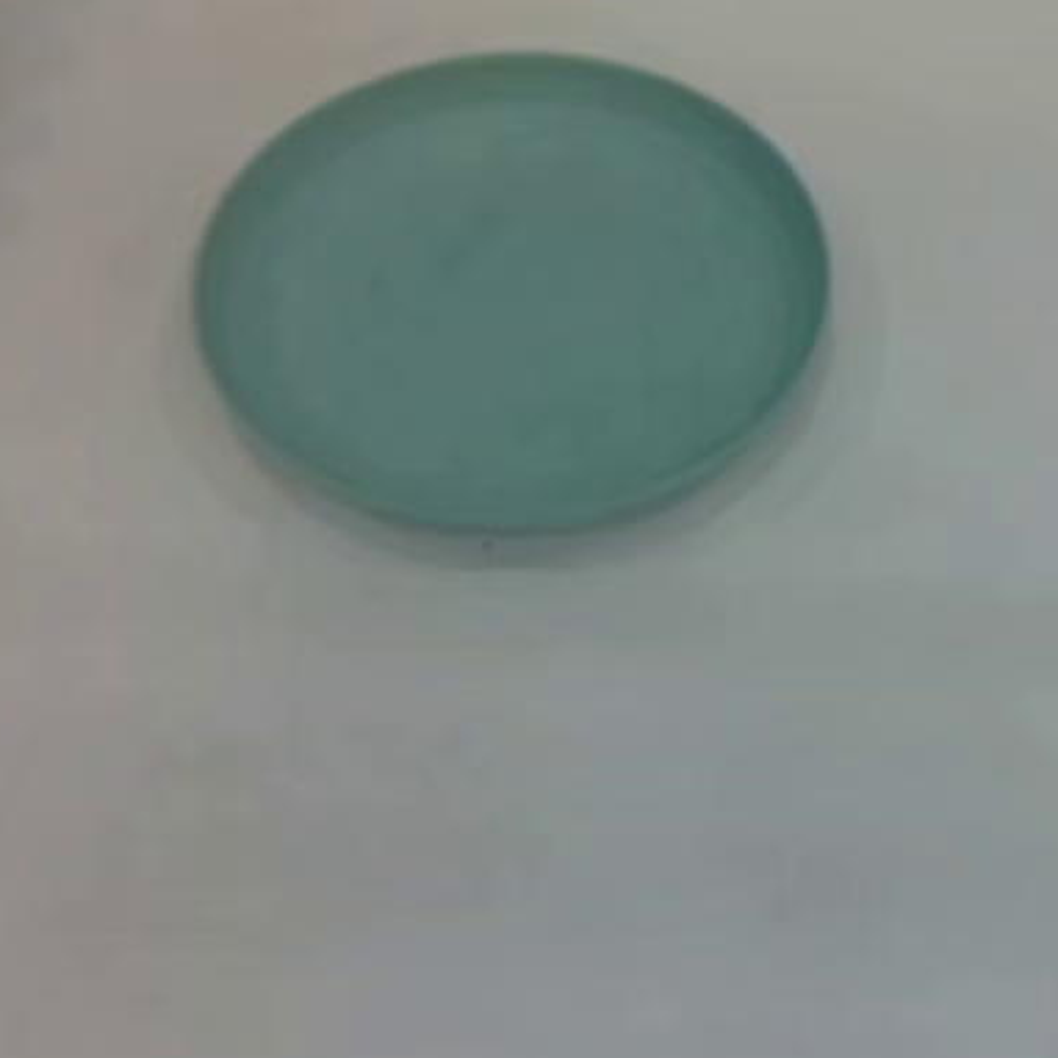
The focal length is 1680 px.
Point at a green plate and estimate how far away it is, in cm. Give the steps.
Position in the image: (508, 283)
Edges: (195, 293), (826, 293)
Apparent span = 826 − 195 = 631 px
True span ≈ 20.2 cm
Depth = focal length × true span ÷ apparent span = 1680 × 20.2 ÷ 631 = 53.8 cm
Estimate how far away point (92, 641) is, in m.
0.492
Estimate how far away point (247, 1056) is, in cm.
43.5
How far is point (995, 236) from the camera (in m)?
0.582
